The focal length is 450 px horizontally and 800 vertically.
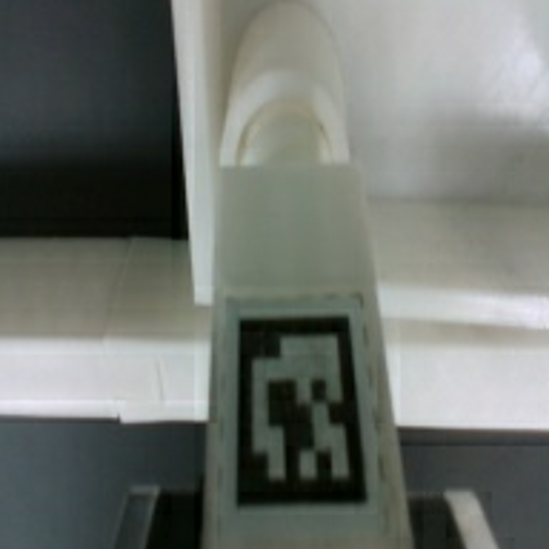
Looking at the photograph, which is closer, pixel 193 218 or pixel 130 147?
pixel 193 218

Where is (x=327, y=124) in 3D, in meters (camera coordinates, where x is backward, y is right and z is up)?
(-0.096, 0.011, 0.018)

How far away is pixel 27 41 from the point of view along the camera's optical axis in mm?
134

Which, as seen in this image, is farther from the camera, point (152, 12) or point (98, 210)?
point (98, 210)

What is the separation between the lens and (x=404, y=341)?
0.13 meters

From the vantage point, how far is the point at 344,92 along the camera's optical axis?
13.4 centimetres

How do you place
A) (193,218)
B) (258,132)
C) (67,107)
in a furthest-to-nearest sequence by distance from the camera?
1. (67,107)
2. (193,218)
3. (258,132)

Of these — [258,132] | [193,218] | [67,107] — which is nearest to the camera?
[258,132]

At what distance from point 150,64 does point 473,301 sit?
10.0 centimetres

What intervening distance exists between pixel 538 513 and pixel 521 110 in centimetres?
11.7

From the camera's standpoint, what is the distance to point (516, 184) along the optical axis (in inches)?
5.54

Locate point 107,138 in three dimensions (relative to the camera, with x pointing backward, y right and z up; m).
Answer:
(-0.144, -0.054, 0.024)

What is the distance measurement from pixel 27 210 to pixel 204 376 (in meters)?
0.07

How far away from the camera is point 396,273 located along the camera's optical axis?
0.13m

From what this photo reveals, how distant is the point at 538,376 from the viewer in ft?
0.43

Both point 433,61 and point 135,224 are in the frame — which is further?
point 135,224

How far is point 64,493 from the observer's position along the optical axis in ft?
0.69

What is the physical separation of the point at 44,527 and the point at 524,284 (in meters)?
0.22

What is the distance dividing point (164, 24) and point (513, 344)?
0.11 m

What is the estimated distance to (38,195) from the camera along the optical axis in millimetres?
153

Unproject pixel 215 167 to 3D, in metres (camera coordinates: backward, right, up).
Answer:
(-0.116, -0.015, 0.016)

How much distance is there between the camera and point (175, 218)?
0.15 meters

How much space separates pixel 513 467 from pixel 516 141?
91 mm
